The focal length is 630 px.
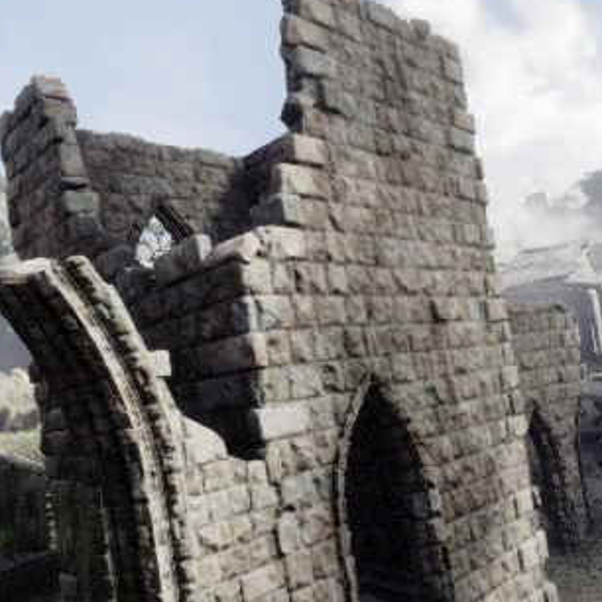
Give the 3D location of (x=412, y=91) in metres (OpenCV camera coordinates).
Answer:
(1.74, -3.28, 10.55)

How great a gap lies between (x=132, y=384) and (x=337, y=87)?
5293 mm

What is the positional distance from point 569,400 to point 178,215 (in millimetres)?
10133

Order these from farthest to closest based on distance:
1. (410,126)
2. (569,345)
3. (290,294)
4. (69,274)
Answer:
1. (569,345)
2. (410,126)
3. (290,294)
4. (69,274)

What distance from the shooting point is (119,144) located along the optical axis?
13.0 meters

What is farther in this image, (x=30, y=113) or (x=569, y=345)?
(x=569, y=345)

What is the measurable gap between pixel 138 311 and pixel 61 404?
120 inches

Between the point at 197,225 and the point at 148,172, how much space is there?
1522mm

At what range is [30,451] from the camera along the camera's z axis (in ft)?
64.5

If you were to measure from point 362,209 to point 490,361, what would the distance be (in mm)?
3666

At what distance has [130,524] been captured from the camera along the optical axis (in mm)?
5586

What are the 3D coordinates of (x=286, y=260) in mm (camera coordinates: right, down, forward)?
(-194, -461, 7647)

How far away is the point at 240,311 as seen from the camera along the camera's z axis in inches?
279

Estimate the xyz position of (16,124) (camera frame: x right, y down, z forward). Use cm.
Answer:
(-502, -306, 1118)

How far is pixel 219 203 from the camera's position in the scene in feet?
48.0

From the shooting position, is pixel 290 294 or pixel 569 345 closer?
pixel 290 294

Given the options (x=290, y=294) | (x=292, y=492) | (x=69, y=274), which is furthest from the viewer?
(x=290, y=294)

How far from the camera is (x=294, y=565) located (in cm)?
670

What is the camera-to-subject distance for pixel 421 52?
1102 cm

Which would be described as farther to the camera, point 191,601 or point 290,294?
point 290,294

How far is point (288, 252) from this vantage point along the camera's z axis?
7.60m

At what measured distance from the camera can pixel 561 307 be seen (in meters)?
15.8

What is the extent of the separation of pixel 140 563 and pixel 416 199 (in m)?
6.79
